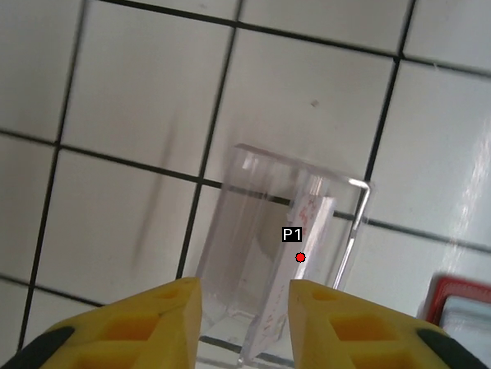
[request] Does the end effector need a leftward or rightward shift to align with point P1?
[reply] right
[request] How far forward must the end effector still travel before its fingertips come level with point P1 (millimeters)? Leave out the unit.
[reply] 68
